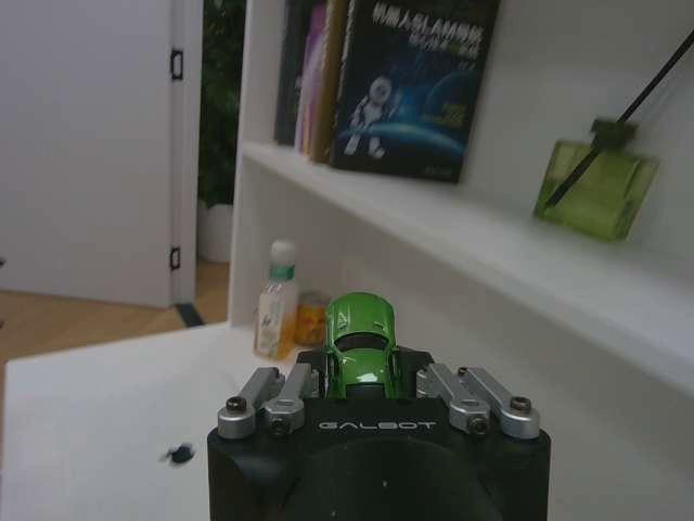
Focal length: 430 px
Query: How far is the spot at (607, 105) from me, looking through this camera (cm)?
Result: 41.0 centimetres
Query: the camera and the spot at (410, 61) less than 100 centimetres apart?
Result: yep
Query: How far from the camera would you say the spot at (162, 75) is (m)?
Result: 1.486 metres
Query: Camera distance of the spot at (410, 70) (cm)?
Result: 49.1 centimetres
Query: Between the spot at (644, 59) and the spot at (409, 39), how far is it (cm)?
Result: 23.3 centimetres
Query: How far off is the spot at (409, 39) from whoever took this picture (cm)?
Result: 48.2 centimetres
